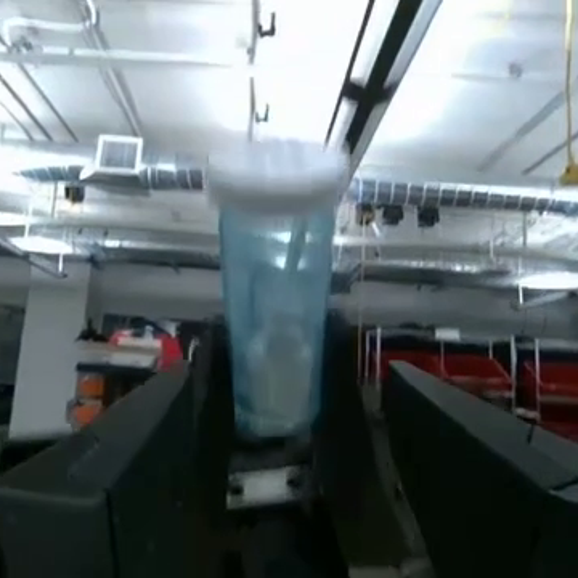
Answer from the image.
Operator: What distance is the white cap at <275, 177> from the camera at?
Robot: Measured from the camera, the white cap at <275, 177> is 8.3 centimeters away.
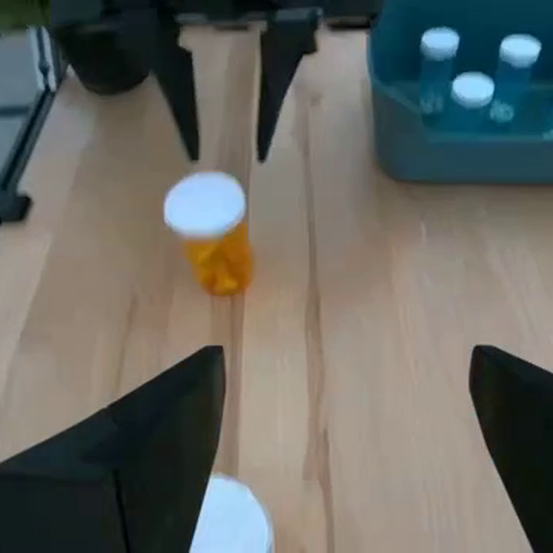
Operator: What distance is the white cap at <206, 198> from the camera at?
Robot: Measured from the camera, the white cap at <206, 198> is 27.5 centimeters away.
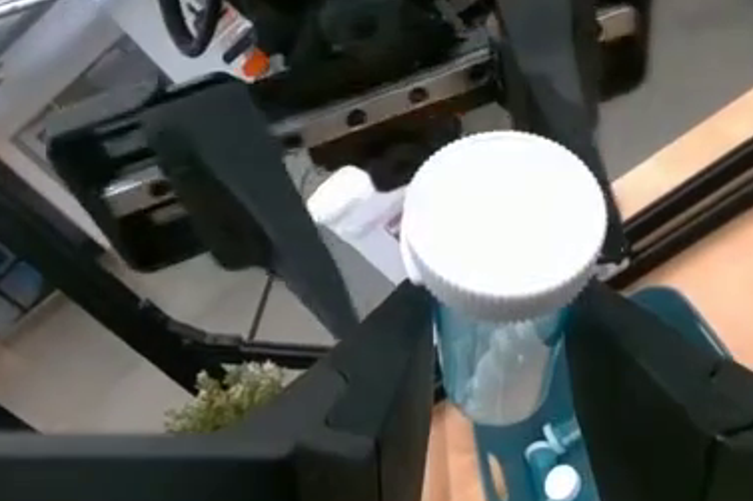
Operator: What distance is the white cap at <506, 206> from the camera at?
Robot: Measured from the camera, the white cap at <506, 206> is 8.2 centimeters away.
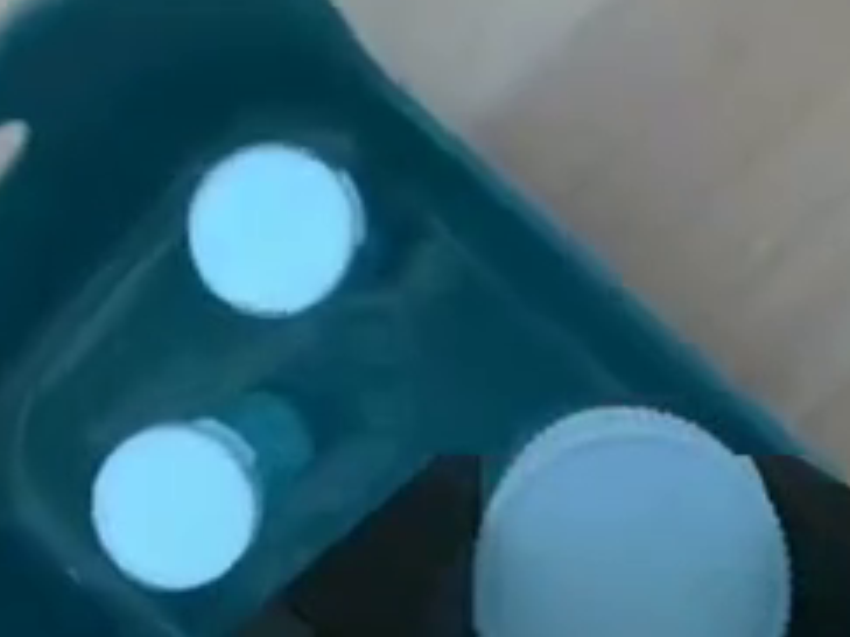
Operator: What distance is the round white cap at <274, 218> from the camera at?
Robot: Measured from the camera, the round white cap at <274, 218> is 17.8 centimeters away.
